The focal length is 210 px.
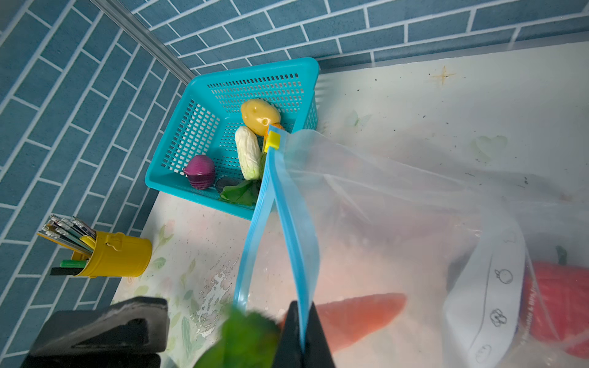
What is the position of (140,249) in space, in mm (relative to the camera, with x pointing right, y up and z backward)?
(-389, -128, -504)

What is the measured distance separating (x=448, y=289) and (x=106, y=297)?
0.788 meters

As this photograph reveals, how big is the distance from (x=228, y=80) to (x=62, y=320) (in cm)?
44.4

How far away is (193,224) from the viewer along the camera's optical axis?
1.614 feet

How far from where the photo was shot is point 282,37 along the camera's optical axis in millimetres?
454

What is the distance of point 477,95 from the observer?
1.036 ft

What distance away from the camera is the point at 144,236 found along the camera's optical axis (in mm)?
562

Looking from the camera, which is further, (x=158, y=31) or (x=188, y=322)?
(x=158, y=31)

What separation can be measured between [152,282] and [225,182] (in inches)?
11.71

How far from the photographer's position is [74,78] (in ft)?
1.532

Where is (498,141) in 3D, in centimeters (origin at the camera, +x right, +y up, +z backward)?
(27.3, 6.7, -28.5)

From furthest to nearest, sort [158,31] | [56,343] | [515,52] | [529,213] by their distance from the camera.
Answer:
1. [158,31]
2. [515,52]
3. [529,213]
4. [56,343]

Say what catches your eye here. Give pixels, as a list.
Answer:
- yellow slider (273,141)
- red strawberry (557,303)
- clear zip-top bag (398,197)
- light blue zipper (287,207)

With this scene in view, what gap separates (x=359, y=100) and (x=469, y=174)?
219mm

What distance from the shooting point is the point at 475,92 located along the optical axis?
0.317m

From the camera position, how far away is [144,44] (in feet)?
1.839

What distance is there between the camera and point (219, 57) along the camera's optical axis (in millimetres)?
568

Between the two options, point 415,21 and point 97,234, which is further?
point 97,234
